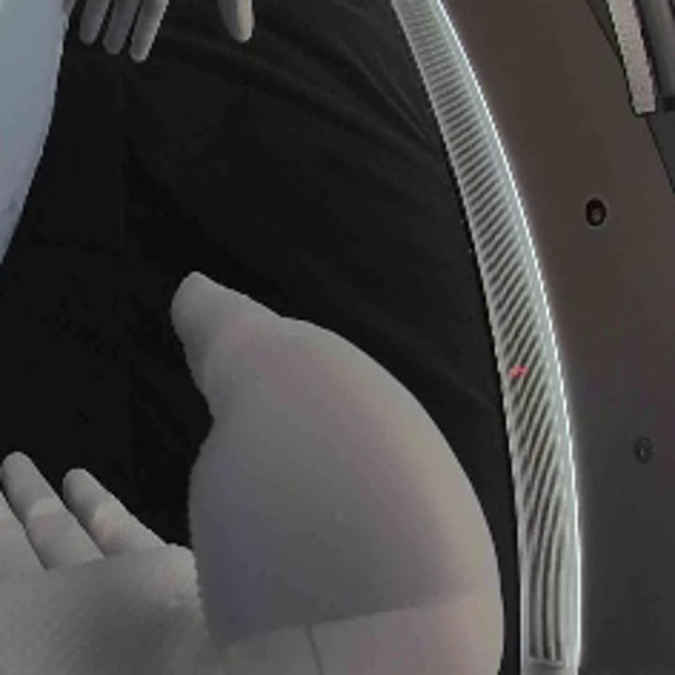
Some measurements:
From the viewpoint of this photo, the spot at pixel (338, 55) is 51.1 inches away.
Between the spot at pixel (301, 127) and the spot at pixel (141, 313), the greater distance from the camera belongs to the spot at pixel (301, 127).
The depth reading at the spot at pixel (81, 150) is 22.1 inches.
